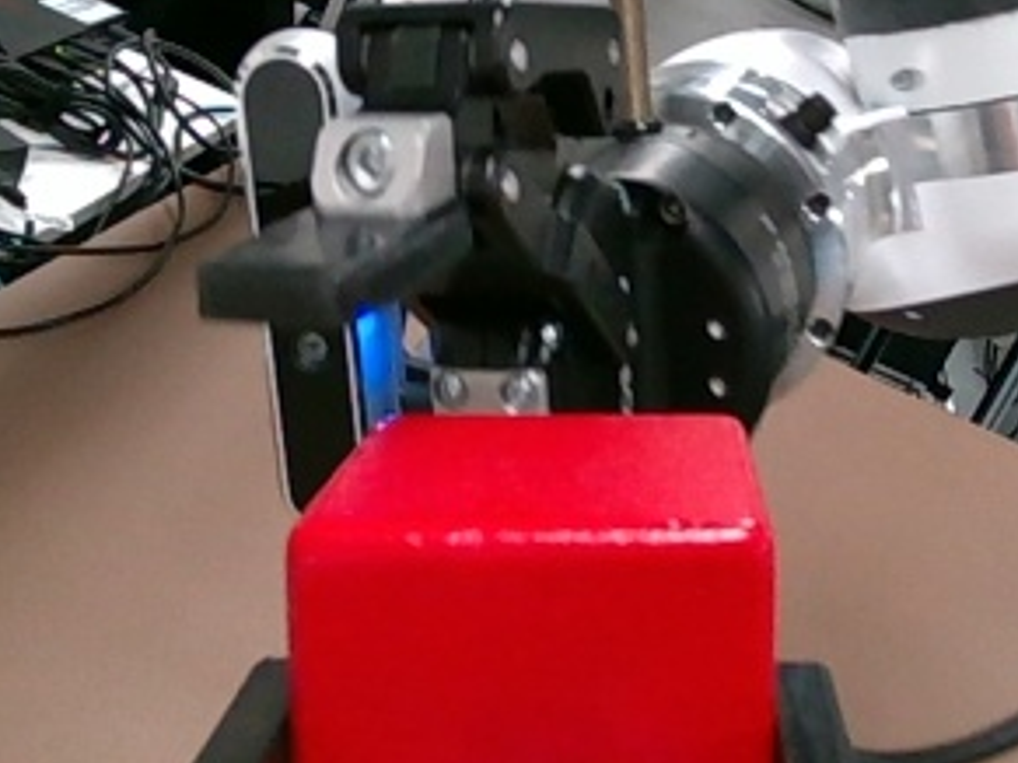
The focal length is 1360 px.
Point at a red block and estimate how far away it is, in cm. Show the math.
Pixel: (529, 600)
Edges: (292, 700), (774, 700)
Size in pixels = 774 - 292 = 482 px
True size ≈ 4.9 cm
Distance from the camera = focal length × true size / size in pixels = 1360 × 4.9 / 482 = 13.8 cm
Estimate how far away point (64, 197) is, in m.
1.031
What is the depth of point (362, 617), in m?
0.136
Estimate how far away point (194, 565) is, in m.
0.724
